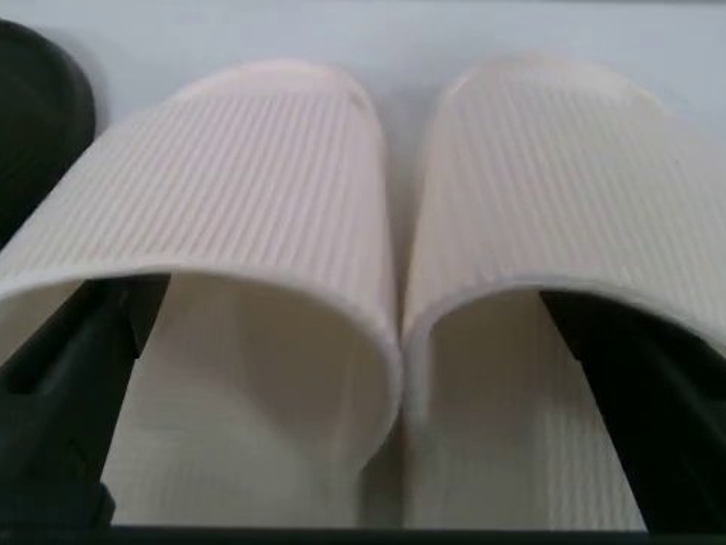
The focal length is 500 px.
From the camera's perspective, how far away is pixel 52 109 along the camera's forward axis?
17.4 centimetres

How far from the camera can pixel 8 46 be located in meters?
0.183

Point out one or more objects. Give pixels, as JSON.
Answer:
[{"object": "white slippers", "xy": [250, 212]}]

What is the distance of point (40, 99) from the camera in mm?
173

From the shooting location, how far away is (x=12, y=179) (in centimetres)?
14.3

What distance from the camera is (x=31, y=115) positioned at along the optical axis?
0.163 m
